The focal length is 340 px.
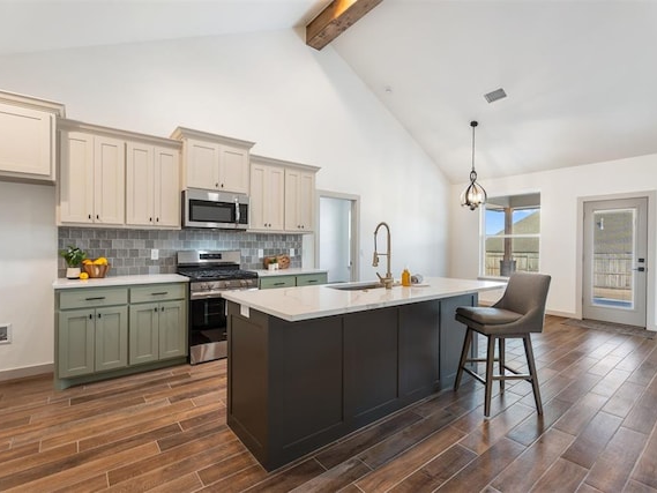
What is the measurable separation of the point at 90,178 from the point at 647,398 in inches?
202

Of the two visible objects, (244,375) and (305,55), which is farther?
(305,55)

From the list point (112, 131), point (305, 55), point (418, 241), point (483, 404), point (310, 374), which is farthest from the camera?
point (418, 241)

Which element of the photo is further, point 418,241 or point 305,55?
point 418,241

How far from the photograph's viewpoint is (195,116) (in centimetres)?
407

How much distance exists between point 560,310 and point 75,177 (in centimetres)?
702

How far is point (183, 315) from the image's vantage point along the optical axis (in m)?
3.39

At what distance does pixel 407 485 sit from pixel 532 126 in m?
5.35

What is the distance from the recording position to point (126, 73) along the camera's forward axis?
11.9ft

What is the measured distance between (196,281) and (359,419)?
82.6 inches

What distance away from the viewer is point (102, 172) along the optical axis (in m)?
3.21

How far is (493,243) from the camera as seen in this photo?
689 centimetres

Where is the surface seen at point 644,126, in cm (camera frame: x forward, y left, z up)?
(442, -426, 162)

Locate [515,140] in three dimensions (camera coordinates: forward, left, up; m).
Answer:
(5.53, -3.12, 1.77)

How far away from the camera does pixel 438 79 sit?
16.5 feet

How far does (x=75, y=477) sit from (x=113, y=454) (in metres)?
0.21

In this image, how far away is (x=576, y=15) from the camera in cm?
349

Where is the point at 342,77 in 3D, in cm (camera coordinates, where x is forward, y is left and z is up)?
(547, -23, 274)

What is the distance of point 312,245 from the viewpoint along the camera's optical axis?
512 centimetres

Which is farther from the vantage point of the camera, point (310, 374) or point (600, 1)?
point (600, 1)

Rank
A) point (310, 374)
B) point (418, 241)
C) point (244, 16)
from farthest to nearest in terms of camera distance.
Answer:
1. point (418, 241)
2. point (244, 16)
3. point (310, 374)

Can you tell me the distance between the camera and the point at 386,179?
20.0ft

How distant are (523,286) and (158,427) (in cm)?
284
